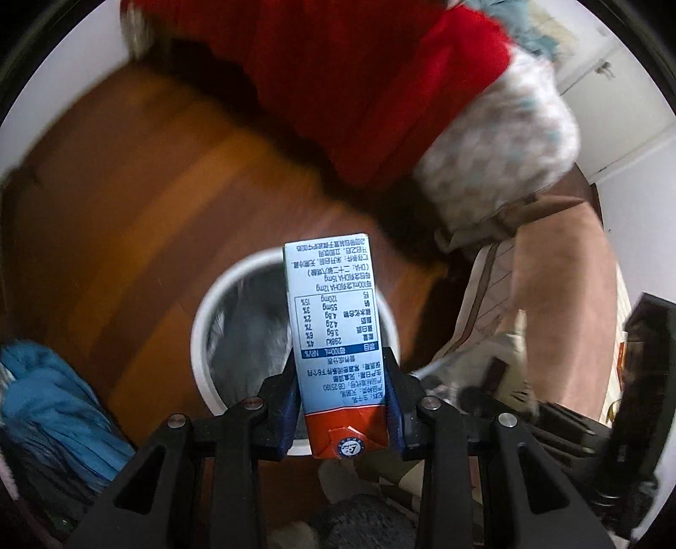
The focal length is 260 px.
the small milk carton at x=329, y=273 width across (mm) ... 32
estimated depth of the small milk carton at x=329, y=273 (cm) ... 9.2
